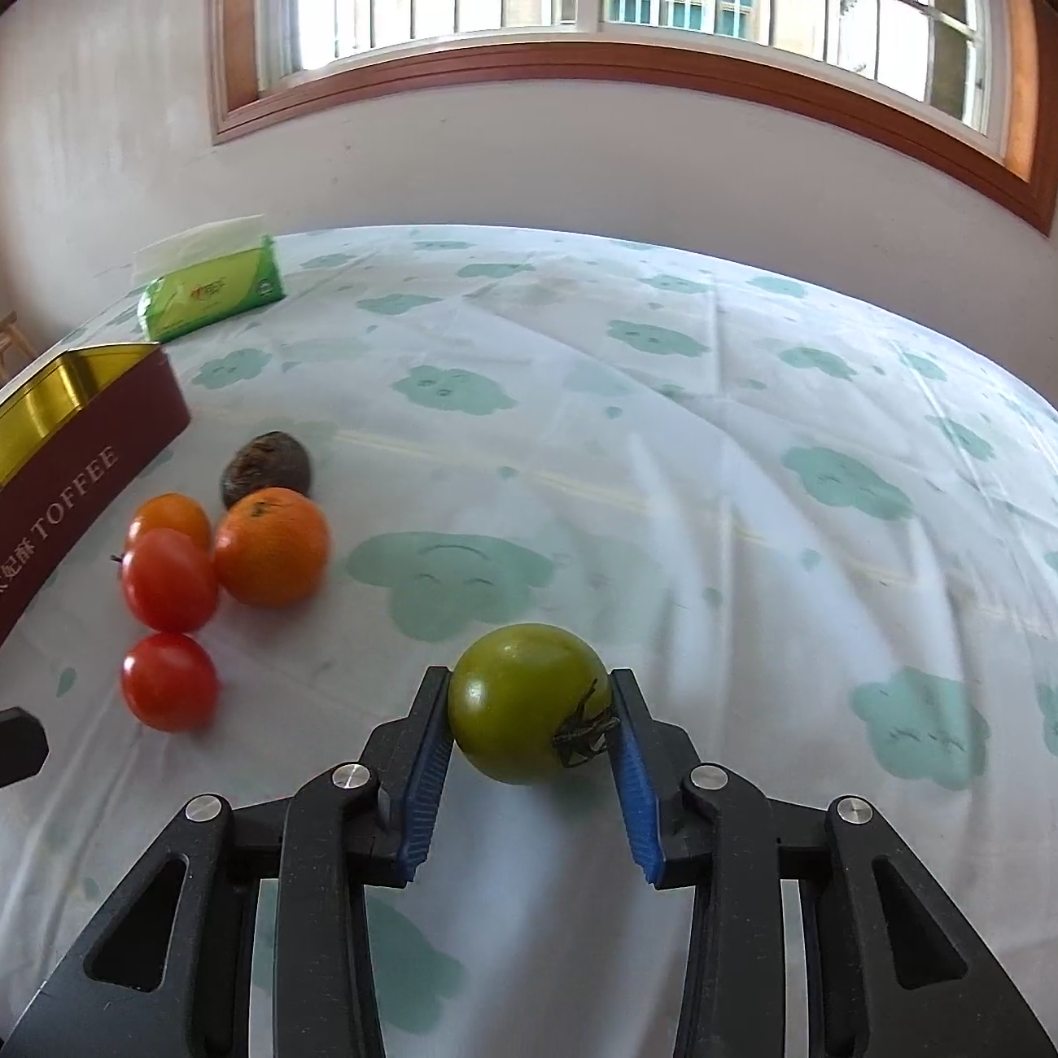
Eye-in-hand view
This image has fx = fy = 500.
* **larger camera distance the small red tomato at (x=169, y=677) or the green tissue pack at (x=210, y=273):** green tissue pack
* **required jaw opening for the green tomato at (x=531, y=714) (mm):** 35
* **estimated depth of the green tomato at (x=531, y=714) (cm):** 10
